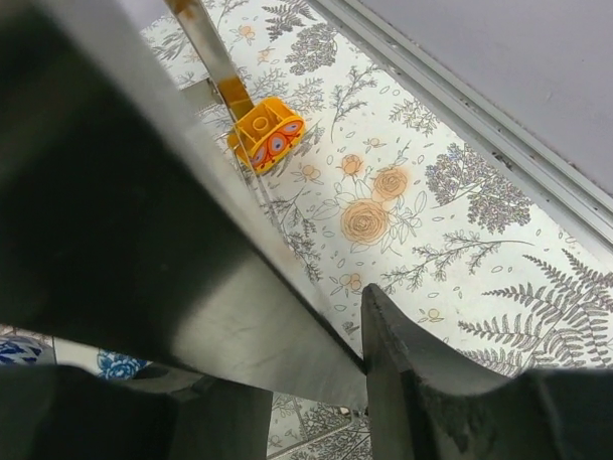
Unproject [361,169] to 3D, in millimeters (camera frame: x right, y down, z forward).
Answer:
(49, -53, 380)

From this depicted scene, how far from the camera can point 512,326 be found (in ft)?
1.00

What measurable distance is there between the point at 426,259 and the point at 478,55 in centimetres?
19.8

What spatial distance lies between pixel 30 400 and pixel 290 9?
1.652 ft

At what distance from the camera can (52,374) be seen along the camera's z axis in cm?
3.4

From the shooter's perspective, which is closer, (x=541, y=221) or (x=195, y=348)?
(x=195, y=348)

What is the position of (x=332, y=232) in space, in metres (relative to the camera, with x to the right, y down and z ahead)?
(0.022, 0.002, 0.364)

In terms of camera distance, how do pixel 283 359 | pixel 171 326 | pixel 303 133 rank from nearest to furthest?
1. pixel 171 326
2. pixel 283 359
3. pixel 303 133

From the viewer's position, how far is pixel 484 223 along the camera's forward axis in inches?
13.29

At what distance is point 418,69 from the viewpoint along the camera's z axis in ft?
1.38

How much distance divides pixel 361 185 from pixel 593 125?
0.18 metres

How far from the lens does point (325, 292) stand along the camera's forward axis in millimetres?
346

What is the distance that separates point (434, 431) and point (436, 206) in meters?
0.31

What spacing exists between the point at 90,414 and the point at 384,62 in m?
0.44

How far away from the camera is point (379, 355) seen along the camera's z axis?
0.10 m

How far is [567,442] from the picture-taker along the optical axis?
3.1cm

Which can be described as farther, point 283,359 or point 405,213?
point 405,213

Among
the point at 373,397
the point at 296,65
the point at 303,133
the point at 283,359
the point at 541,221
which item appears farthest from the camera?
the point at 296,65

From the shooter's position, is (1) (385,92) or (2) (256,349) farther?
(1) (385,92)

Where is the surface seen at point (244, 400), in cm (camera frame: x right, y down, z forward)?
(-1.3, 3.5, 8.9)

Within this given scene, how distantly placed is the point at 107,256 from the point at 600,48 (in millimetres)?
347

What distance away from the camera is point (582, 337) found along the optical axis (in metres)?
0.29

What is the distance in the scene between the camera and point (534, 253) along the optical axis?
1.052 ft
